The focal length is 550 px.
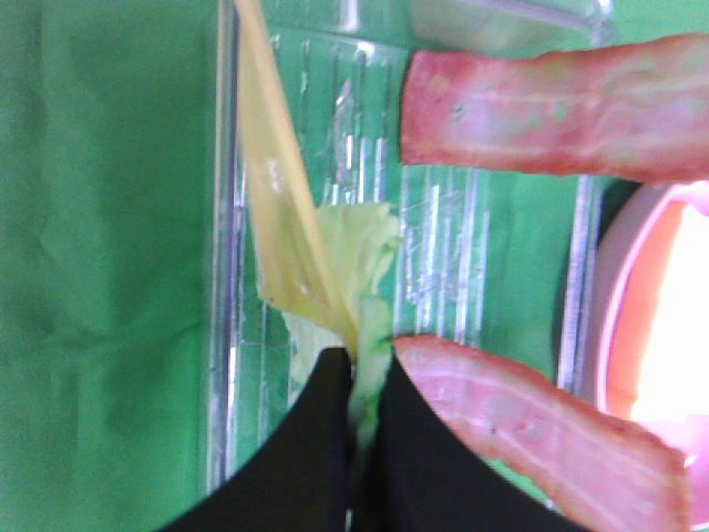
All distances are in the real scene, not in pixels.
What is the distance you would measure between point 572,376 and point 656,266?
0.089m

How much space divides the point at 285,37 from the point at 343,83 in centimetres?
2.6

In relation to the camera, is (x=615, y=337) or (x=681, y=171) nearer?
(x=681, y=171)

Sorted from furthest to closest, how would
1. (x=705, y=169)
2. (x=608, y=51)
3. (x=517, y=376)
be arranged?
(x=517, y=376) → (x=608, y=51) → (x=705, y=169)

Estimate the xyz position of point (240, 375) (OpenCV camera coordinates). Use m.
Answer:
(-0.040, 0.048, 0.197)

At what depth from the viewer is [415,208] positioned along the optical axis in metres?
0.220

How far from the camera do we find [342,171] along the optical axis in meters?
0.204

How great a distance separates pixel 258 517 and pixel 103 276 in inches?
5.16

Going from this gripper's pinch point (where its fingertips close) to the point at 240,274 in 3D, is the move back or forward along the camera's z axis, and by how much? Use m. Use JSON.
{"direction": "forward", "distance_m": 0.071}

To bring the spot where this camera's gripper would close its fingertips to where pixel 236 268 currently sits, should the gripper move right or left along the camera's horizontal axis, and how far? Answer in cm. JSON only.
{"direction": "left", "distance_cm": 4.0}

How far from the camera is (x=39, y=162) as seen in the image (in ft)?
0.527

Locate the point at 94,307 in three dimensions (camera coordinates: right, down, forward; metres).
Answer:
(-0.081, 0.021, 0.173)

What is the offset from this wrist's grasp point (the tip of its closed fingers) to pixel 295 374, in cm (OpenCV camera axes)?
(-2.1, 1.7, 7.9)

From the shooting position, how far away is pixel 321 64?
7.65 inches

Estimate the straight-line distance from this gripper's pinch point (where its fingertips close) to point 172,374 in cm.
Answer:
9.0

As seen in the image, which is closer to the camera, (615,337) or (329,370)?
(329,370)

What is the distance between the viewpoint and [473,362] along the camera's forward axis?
0.734 feet

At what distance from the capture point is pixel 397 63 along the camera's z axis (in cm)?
20.7

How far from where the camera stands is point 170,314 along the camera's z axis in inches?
7.20

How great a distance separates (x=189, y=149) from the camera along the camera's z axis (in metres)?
0.179

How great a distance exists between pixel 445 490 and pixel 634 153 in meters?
0.151

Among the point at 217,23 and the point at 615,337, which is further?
the point at 615,337

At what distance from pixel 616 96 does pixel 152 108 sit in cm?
15.1

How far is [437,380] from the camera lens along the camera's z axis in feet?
0.745

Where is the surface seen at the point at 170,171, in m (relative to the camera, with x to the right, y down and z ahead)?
(-0.059, -0.023, 0.177)

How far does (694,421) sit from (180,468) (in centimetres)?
29.0

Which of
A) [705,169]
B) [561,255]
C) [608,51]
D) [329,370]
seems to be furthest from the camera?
[561,255]
